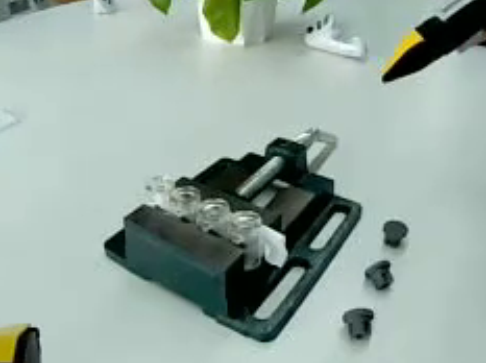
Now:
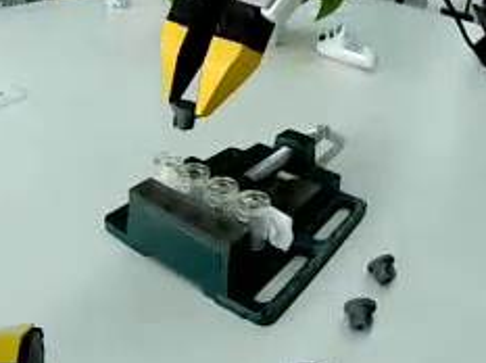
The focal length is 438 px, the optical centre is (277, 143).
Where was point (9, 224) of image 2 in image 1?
[10, 256]
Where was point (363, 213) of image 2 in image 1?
[359, 217]
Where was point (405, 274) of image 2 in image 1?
[402, 278]
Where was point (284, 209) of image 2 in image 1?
[278, 223]
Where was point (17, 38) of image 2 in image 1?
[6, 56]
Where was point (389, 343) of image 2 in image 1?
[389, 351]
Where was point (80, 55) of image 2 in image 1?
[69, 69]
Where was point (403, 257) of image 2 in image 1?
[399, 261]
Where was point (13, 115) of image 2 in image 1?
[6, 140]
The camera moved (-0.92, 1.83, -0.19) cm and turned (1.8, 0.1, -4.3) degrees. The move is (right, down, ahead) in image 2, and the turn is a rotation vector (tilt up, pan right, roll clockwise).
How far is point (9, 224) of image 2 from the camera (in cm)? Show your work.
Same point in image 1: (10, 256)
Lens distortion: too large to triangulate
Depth ≈ 27.2 cm
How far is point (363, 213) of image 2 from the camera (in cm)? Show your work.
Same point in image 1: (359, 217)
Lens distortion: small
Corrected for the turn = (359, 217) rotated by (-1.8, -0.1, 4.3) degrees = (352, 237)
Shift in y = 237 − 213 = 24 px
Pixels from centre = 237 − 143 = 94 px
Depth = (focal length × move down − pixels from centre × move ahead) ÷ shift = (438 × 1.83 − 94 × (-0.19)) ÷ 24 = (801.54 − (-17.86)) ÷ 24 = 819.4 ÷ 24 = 34.1 cm
